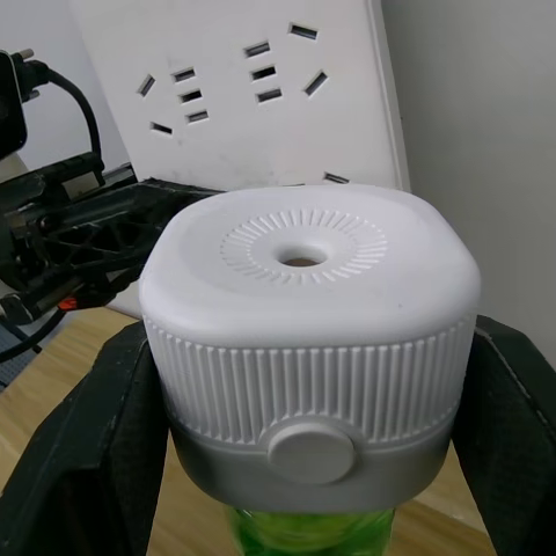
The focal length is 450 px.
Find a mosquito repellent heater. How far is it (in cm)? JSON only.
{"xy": [309, 330], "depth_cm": 6.1}
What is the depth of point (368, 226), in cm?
8.8
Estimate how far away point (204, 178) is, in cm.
15.0
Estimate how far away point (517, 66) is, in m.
0.156
